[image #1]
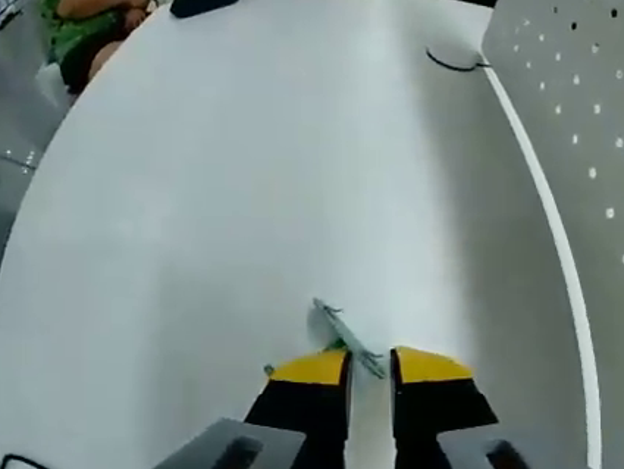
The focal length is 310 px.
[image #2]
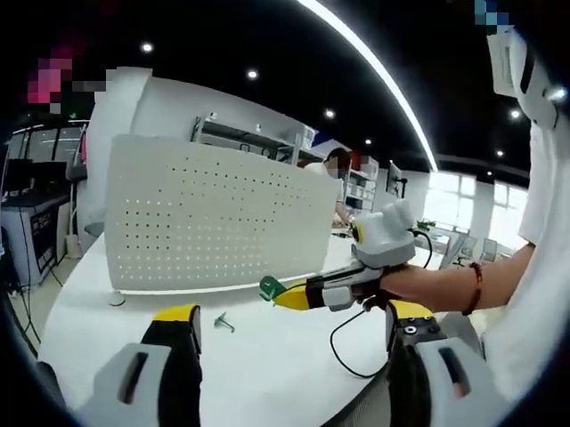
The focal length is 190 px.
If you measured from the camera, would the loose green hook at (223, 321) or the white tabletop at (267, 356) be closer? white tabletop
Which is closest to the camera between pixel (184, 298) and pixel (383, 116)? pixel (184, 298)
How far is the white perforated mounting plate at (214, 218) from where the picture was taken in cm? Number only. 43.2
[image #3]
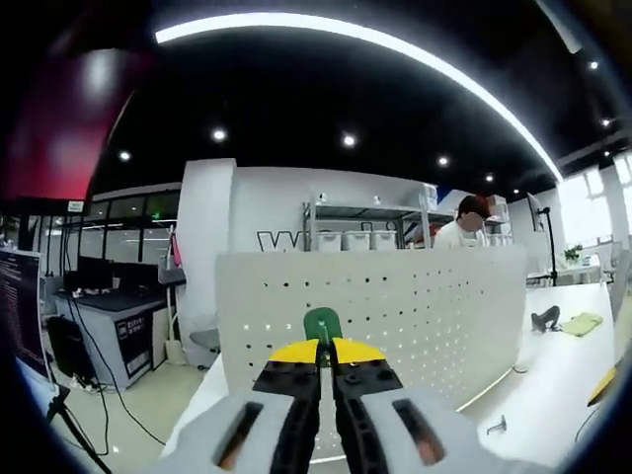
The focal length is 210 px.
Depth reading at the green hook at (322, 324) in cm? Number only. 13.4
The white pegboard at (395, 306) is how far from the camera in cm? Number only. 26.9
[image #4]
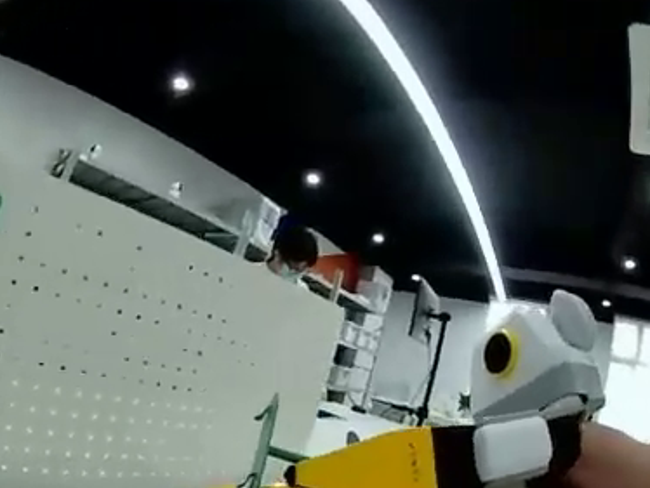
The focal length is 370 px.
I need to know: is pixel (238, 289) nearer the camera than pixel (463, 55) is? Yes
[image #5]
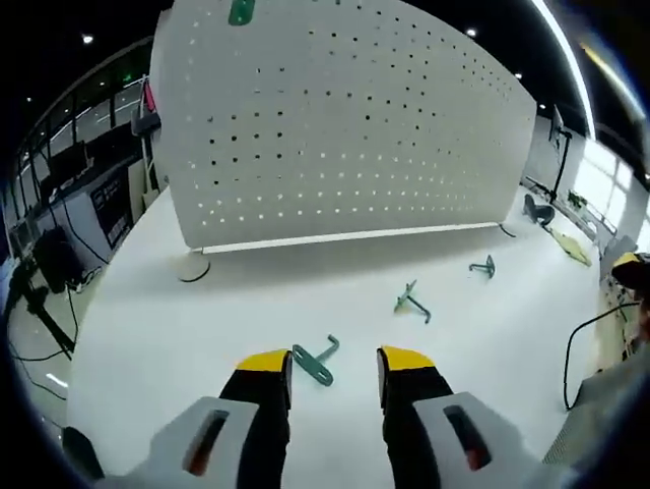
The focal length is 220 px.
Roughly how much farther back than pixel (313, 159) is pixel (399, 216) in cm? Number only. 9.2
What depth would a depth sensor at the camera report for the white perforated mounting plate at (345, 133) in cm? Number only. 23.0
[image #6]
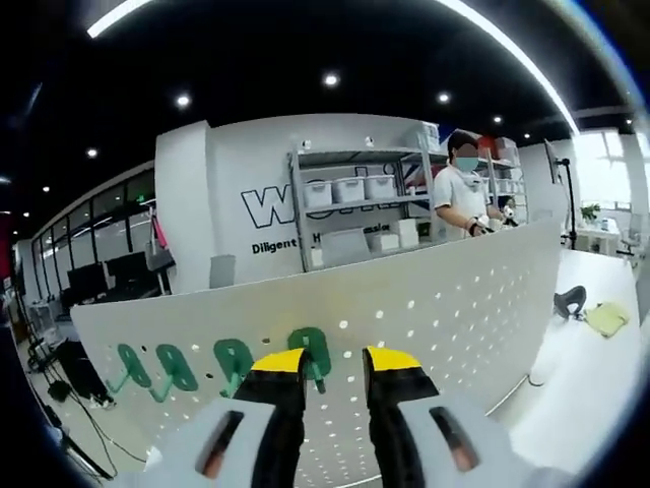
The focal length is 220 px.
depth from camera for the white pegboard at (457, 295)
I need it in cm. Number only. 15.7
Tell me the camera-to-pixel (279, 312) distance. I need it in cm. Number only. 12.5
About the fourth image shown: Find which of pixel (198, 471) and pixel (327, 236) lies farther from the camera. pixel (327, 236)
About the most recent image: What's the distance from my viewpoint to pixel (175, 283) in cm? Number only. 196.5
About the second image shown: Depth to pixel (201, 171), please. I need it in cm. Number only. 38.9
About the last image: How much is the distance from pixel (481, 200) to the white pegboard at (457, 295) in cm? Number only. 153.2
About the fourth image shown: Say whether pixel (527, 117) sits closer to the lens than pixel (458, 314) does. Yes
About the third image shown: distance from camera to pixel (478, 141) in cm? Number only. 244.4
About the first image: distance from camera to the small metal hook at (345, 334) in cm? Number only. 13.6
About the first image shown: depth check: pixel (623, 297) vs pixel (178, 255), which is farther pixel (178, 255)
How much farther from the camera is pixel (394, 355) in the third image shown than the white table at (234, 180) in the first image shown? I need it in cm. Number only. 7.7
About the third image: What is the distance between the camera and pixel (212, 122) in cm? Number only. 212.2
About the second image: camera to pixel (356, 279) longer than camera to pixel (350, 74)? No
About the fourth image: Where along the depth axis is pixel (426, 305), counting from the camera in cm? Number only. 228.0
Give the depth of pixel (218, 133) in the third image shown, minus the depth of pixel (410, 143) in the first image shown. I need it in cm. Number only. 173.3
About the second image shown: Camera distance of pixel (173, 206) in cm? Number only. 36.4
